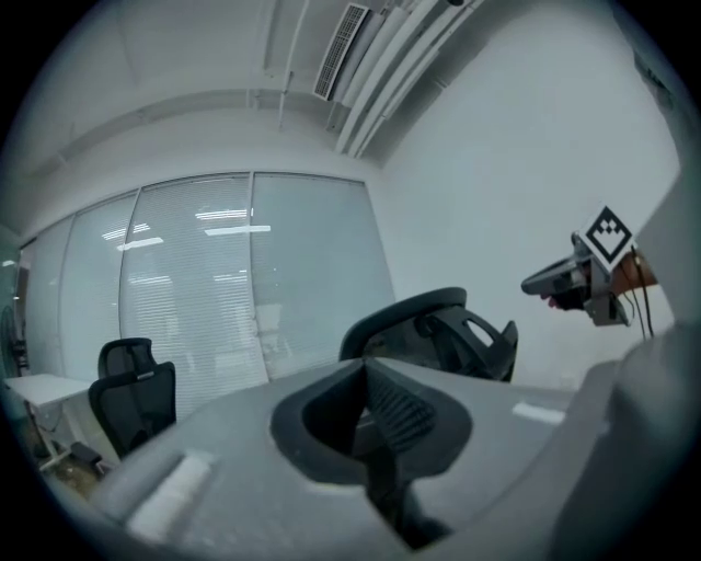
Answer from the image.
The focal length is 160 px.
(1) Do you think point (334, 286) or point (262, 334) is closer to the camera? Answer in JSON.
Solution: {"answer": "point (262, 334)"}
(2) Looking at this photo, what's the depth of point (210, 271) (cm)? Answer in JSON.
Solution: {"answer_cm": 110}
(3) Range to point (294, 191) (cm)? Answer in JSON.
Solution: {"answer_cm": 158}
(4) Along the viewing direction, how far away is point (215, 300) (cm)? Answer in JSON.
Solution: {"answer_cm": 108}
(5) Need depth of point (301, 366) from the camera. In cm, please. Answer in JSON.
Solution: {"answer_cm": 128}
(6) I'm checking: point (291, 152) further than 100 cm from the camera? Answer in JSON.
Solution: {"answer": true}
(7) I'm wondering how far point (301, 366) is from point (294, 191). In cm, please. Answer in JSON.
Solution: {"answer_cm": 173}
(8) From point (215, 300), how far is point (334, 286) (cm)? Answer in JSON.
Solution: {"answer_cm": 105}
